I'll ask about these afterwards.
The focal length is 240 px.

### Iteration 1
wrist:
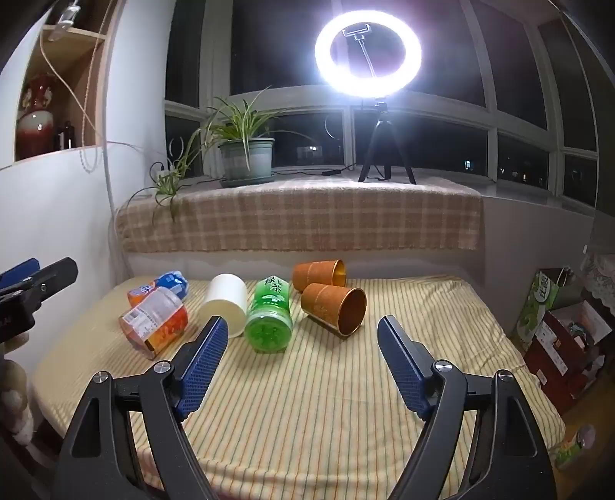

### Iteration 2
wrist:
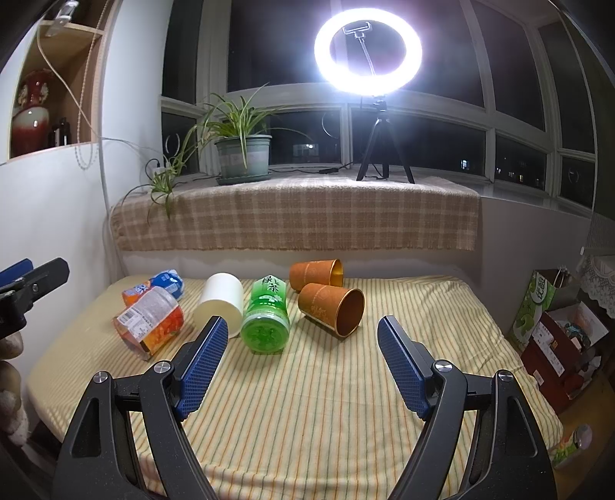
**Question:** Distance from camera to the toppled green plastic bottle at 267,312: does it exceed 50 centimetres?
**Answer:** no

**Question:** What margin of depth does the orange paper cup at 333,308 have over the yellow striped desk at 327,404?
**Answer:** 8 centimetres

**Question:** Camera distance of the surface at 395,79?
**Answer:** 39 centimetres

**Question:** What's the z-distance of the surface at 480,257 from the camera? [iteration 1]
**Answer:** 46 centimetres

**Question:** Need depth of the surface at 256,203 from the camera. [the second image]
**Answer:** 46 centimetres

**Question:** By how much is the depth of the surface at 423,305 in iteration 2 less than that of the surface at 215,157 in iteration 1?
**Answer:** 75 centimetres

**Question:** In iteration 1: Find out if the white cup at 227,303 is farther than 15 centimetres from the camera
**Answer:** yes

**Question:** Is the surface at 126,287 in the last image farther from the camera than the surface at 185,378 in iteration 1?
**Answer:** yes

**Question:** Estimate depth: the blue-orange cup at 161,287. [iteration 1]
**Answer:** 33 centimetres

